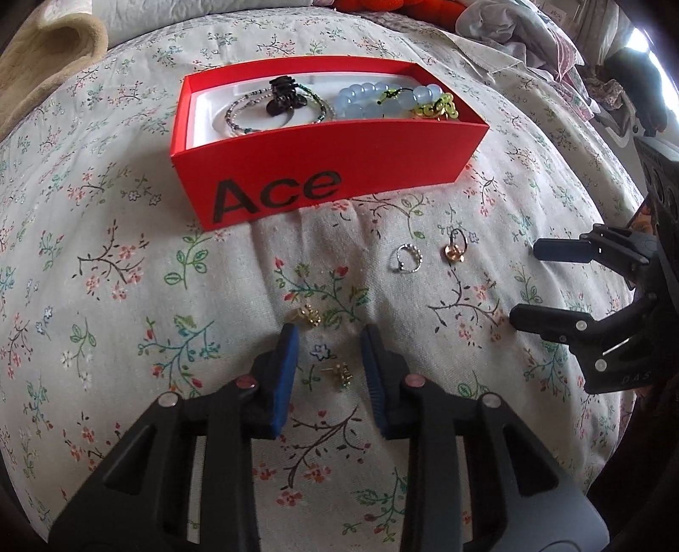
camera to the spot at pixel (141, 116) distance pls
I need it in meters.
Approximately 0.190 meters
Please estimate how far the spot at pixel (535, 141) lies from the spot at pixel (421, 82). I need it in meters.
Approximately 0.221 meters
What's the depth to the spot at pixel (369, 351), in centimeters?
Approximately 9.8 centimeters
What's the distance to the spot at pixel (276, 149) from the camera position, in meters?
Approximately 0.103 meters
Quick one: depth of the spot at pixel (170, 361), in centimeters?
Approximately 10.4 centimeters
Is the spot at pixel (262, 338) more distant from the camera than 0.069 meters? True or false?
True
